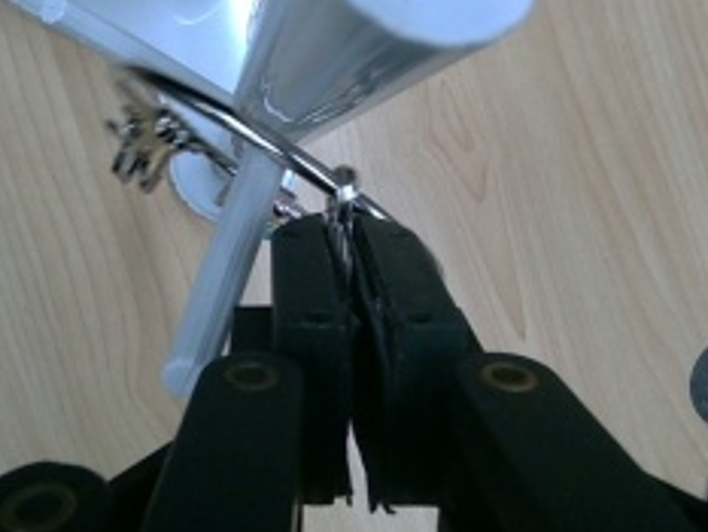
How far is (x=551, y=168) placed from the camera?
33.7 centimetres

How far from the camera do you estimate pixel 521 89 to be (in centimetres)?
33.0

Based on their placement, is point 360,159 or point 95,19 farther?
point 360,159

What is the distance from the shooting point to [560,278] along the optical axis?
1.126 feet

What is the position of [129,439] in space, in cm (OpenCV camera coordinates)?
(-10.3, 7.9, 29.7)

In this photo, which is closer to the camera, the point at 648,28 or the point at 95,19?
the point at 95,19

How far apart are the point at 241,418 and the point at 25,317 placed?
25.7cm

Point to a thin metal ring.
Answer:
(332,183)

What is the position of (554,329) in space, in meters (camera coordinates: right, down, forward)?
(0.099, 0.031, 0.345)

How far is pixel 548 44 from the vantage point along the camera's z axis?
0.332m

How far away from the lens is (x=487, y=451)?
64 mm

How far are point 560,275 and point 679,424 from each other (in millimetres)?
103

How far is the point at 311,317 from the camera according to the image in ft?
0.264

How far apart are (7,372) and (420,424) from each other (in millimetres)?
260

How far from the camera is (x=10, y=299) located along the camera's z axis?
0.280 metres

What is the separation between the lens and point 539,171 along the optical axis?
0.336 metres

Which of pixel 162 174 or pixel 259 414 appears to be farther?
pixel 162 174

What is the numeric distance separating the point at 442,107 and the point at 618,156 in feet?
0.314
